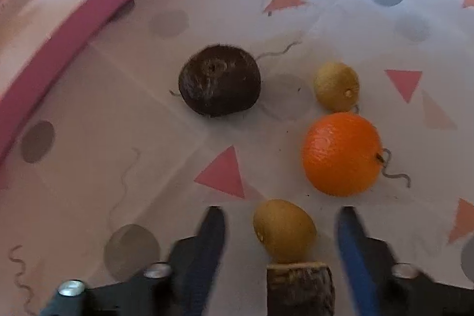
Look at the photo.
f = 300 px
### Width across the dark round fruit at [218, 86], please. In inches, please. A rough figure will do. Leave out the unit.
2

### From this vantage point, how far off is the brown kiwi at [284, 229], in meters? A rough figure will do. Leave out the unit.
0.12

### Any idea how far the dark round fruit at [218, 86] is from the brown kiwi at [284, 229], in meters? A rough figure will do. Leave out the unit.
0.08

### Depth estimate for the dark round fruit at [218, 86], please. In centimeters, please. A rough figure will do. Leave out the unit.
15

